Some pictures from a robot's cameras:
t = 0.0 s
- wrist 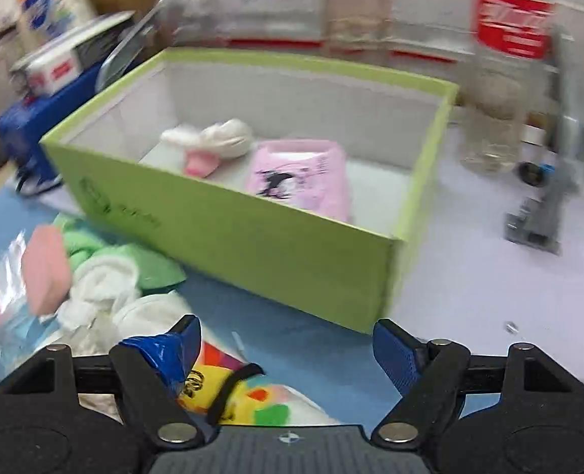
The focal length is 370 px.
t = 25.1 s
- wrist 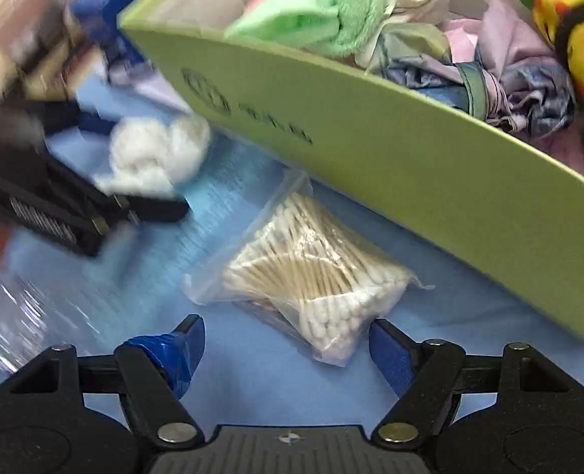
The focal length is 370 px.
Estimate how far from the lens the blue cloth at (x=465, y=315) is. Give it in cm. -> around 15 centimetres
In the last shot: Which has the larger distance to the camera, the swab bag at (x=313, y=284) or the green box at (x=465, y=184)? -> the swab bag
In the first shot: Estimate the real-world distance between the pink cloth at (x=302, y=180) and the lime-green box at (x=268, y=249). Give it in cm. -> around 8 centimetres
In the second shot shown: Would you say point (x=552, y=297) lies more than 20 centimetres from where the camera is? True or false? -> false
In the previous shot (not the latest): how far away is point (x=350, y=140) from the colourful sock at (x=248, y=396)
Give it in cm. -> around 22 centimetres
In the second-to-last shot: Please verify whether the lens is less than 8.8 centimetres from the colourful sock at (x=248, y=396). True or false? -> false
